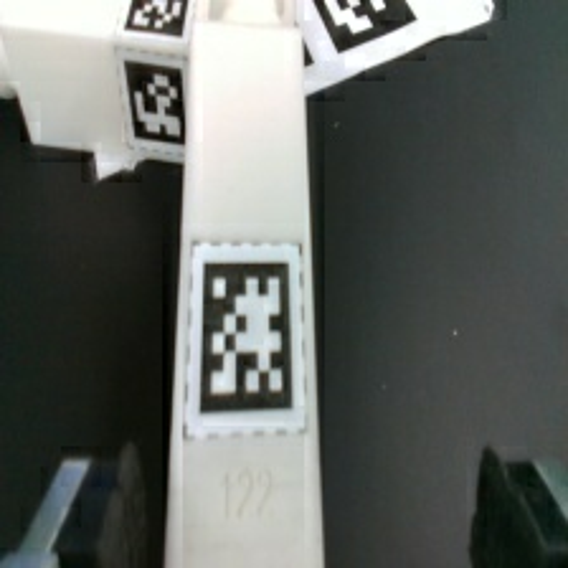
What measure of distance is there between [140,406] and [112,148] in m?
0.065

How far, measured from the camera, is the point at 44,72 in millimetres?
141

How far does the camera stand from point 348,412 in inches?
5.02

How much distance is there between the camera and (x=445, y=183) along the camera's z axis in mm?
169

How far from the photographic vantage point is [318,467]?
0.276 feet

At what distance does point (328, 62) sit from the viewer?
193 millimetres

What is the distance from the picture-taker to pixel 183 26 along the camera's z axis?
14.2cm

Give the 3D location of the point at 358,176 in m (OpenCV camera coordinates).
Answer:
(0.029, -0.024, 0.167)

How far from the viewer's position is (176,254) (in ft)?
0.472

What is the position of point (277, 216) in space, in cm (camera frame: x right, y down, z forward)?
(-0.3, -0.9, 9.7)

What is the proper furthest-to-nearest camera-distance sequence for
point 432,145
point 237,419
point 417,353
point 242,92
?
point 432,145 → point 417,353 → point 242,92 → point 237,419

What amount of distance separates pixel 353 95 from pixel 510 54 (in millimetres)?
90

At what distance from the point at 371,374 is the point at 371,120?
7.5 cm

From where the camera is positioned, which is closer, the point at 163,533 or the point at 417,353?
the point at 163,533

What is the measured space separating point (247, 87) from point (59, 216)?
3.26 inches

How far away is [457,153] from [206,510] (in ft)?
0.478

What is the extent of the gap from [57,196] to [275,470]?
0.375 ft

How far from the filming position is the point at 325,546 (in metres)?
0.112

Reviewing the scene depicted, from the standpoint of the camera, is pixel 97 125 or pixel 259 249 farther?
pixel 97 125

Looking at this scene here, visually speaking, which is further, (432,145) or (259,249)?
(432,145)

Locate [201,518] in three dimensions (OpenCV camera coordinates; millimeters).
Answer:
(-17, 26, 78)

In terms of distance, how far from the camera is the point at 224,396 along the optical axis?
8.4 centimetres

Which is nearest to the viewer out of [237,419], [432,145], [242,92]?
[237,419]
